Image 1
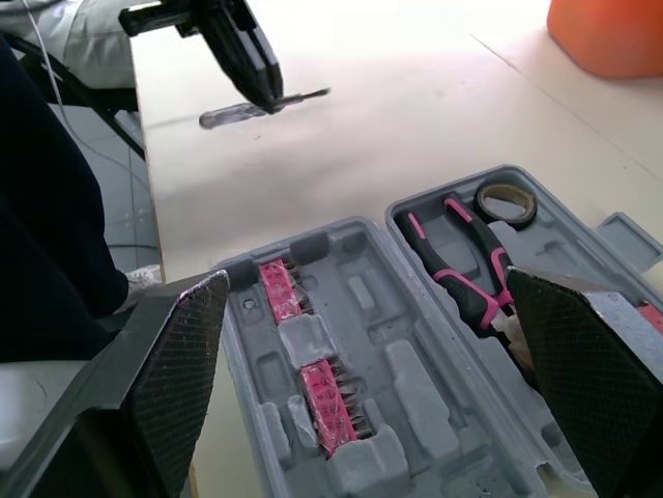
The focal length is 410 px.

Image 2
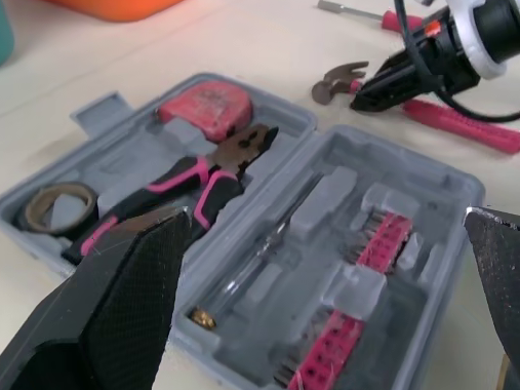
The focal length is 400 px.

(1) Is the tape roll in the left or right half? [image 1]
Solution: right
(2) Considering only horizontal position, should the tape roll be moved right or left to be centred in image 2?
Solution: right
